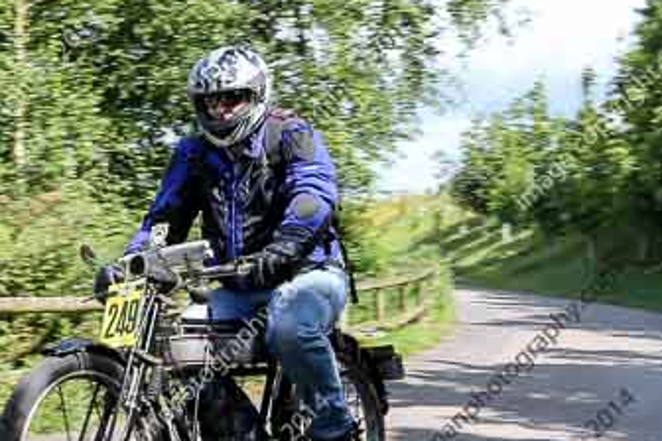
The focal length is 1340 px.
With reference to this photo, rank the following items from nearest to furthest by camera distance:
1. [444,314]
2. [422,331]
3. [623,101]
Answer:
1. [422,331]
2. [444,314]
3. [623,101]

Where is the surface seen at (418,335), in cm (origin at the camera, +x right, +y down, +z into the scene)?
(153, 204, 2392)

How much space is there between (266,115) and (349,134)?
66.2 feet

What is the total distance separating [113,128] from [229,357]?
67.1 feet

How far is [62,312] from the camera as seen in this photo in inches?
466

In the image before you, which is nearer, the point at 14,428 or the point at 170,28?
the point at 14,428

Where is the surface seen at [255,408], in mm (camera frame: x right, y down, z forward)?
(-348, 867, 6139)

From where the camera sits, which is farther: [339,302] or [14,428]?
[339,302]

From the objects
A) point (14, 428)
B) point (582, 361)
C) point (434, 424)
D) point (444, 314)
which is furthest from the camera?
point (444, 314)

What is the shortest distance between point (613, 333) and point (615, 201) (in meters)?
33.6

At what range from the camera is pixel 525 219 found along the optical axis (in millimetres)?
80736

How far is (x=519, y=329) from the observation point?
1101 inches

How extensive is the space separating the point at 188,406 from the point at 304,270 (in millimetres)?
983

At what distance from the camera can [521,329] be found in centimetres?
2795

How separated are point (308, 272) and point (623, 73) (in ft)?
195

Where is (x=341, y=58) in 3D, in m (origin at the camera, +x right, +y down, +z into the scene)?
(0.19, -3.16, 26.46)

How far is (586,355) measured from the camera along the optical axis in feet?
66.6

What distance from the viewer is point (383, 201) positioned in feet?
86.7

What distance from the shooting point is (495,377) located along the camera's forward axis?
16.5 m

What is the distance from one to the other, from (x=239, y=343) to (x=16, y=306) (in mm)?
5393

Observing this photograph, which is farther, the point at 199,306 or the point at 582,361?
the point at 582,361

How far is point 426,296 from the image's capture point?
95.2ft

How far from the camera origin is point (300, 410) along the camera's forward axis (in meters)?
6.35
